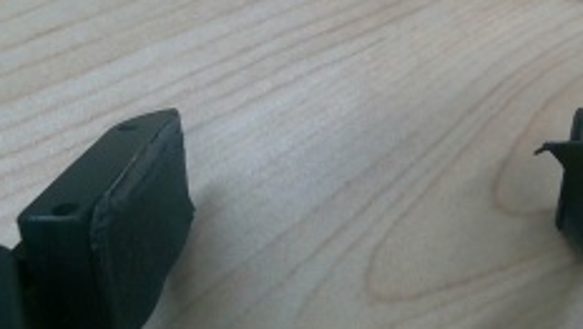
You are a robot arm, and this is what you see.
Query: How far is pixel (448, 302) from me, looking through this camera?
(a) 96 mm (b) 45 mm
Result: a
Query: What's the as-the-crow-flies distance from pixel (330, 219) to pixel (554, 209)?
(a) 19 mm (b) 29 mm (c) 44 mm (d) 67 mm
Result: c
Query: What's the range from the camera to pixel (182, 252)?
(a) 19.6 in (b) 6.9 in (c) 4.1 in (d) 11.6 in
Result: c
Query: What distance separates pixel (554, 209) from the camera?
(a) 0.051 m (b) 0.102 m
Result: b
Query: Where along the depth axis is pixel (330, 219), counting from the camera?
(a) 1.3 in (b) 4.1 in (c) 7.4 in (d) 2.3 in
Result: b
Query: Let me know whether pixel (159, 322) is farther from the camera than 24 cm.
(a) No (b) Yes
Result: a
